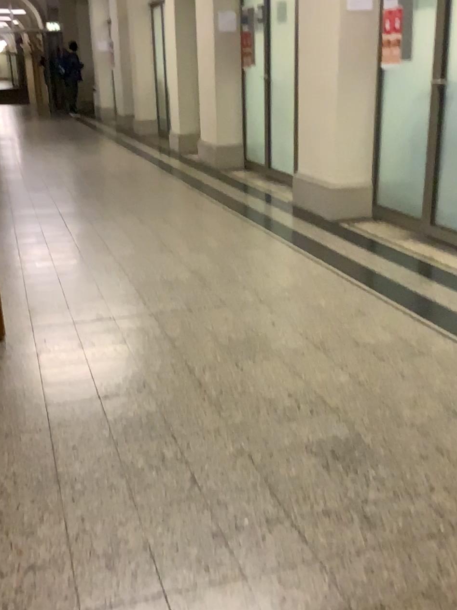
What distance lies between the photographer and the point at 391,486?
2.30 meters

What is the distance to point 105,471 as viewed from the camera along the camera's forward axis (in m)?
2.42

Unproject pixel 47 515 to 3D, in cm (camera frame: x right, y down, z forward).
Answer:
(-52, 60, 218)

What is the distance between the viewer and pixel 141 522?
2.13 m

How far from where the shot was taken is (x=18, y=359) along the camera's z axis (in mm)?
3393

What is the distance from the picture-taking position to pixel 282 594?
1817 mm

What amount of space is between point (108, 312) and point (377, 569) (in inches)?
95.0

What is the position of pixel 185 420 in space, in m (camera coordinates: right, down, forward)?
(-0.16, 0.42, 2.76)

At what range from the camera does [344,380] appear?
3.10 meters

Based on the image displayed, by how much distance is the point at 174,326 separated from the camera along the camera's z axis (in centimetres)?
378

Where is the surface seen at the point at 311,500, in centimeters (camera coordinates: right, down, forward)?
(24, 58, 223)

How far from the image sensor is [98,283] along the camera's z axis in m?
4.52

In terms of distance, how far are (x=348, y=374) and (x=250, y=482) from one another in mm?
979

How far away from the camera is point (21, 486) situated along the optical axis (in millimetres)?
2342
